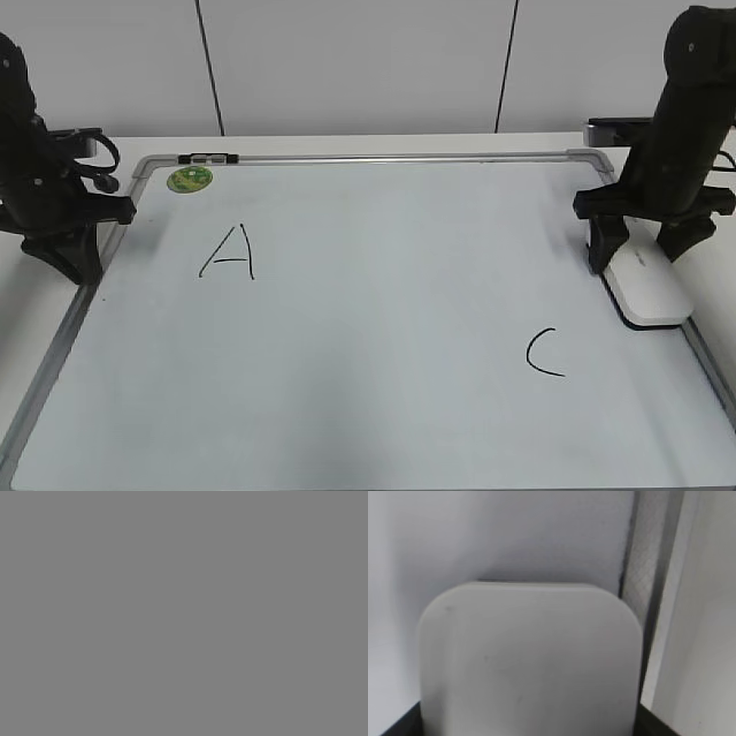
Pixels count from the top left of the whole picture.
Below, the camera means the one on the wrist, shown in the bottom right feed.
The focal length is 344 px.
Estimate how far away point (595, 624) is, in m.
0.10
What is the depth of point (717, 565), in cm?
12.0
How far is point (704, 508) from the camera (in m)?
0.11
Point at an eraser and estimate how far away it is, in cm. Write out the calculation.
Position in the image: (527, 702)
Edge pixels: (421, 705), (636, 705)
Size in pixels = 636 - 421 = 215 px
Actual size ≈ 6.3 cm
Distance = focal length * actual size / size in pixels = 344 * 6.3 / 215 = 10.1 cm
